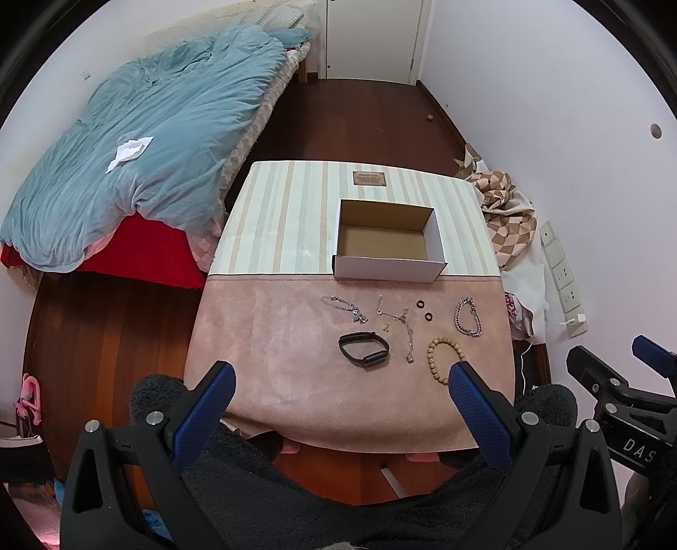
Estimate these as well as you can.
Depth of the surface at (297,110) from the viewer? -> 152.6 cm from the camera.
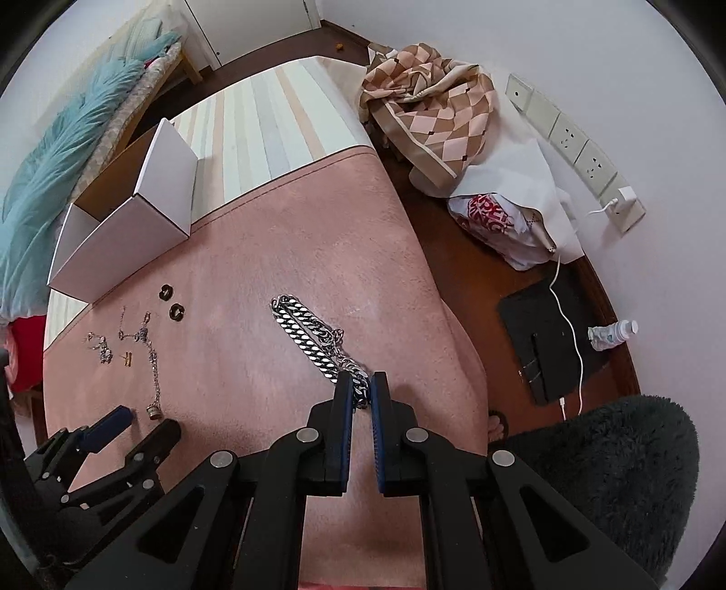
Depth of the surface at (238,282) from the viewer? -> 18.1 cm from the camera.
